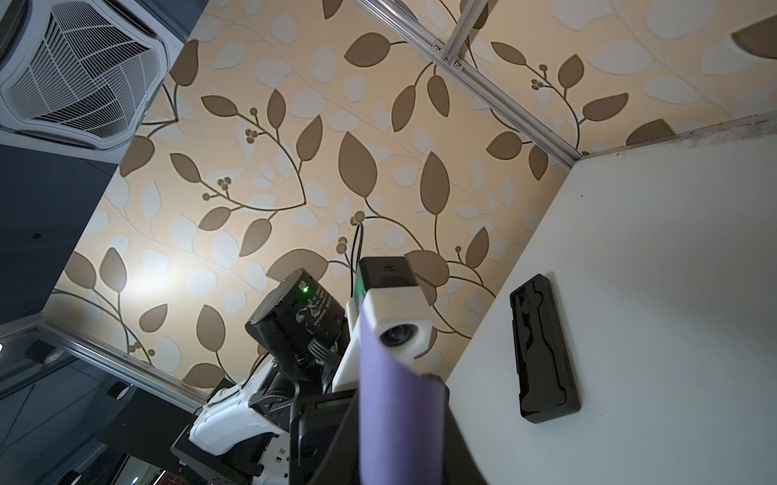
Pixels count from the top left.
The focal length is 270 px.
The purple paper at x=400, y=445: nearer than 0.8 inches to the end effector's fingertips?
No

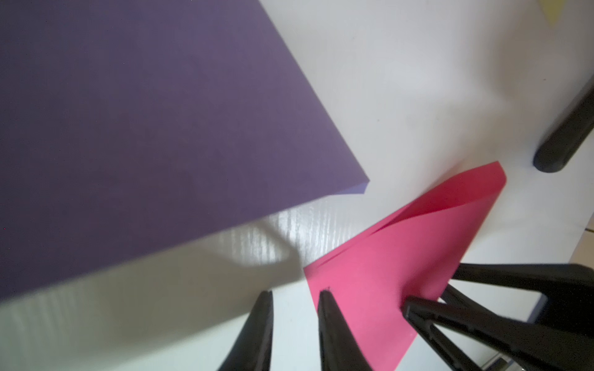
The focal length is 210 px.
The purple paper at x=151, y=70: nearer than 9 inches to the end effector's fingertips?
Yes

